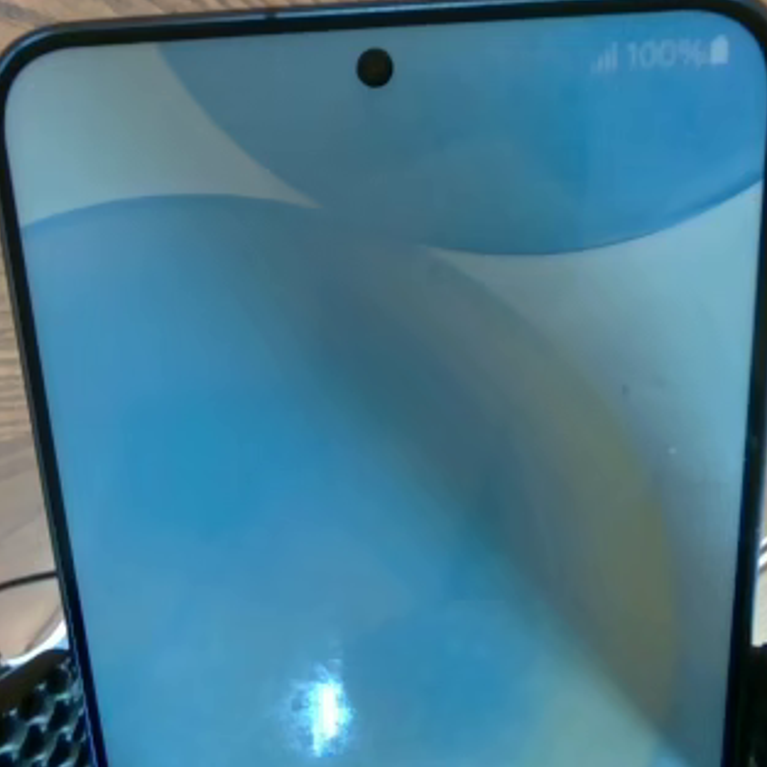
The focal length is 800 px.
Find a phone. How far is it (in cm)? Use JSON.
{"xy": [390, 226], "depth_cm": 7.1}
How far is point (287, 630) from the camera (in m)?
0.085
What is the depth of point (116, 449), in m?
0.079
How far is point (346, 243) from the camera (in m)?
0.072
